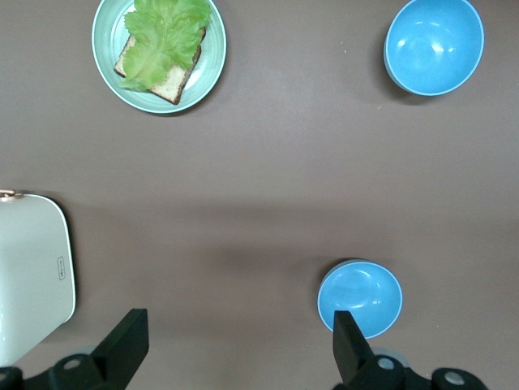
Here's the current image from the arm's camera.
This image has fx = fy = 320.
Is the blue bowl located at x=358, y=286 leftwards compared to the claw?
No.
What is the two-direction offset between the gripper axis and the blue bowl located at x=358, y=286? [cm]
17.5 cm right, 12.2 cm down.
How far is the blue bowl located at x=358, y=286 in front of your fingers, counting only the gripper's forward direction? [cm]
36.7 cm.
